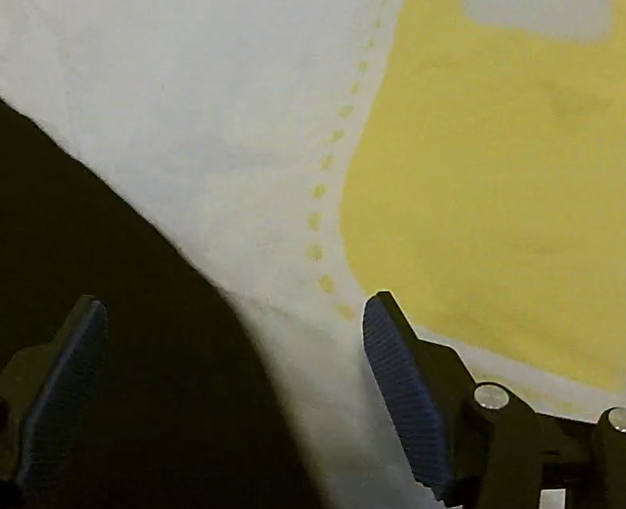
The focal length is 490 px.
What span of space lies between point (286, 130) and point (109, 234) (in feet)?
0.261

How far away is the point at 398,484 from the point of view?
13.0 centimetres

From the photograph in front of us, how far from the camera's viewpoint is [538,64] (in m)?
0.149

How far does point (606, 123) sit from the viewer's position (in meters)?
0.137

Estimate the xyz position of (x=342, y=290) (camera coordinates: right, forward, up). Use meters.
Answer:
(0.009, 0.151, -0.011)

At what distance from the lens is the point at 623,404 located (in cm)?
11.7

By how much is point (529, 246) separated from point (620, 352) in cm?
4.4

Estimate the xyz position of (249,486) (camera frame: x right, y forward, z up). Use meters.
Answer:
(-0.016, 0.134, -0.071)

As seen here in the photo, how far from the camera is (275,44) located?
18.4cm

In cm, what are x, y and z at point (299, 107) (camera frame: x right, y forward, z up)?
(-0.4, 17.3, 5.4)

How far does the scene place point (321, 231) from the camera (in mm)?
158

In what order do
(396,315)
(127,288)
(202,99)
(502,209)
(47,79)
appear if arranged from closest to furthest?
1. (396,315)
2. (502,209)
3. (127,288)
4. (202,99)
5. (47,79)

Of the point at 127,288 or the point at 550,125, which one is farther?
the point at 127,288

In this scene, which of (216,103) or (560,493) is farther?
(216,103)

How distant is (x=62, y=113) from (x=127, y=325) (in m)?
0.126

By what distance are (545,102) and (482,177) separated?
36 mm

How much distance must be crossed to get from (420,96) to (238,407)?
11.8 centimetres

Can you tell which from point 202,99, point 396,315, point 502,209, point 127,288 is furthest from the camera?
point 202,99

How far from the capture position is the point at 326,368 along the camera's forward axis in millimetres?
146

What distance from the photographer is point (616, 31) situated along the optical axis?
0.142 meters

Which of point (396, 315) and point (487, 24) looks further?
point (487, 24)

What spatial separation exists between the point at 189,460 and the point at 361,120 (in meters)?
0.125

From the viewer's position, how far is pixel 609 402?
0.388ft
